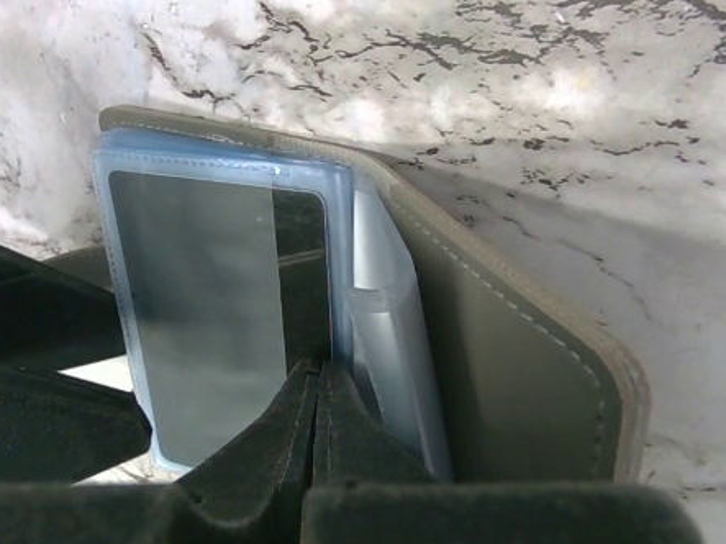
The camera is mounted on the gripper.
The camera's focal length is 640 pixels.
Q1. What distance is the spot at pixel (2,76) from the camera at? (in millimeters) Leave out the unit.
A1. 201

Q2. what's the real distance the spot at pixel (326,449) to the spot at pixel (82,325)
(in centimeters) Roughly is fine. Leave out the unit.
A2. 10

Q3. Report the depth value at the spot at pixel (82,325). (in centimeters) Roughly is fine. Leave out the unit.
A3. 17

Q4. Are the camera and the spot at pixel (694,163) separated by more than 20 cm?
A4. no

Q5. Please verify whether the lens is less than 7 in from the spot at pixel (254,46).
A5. yes

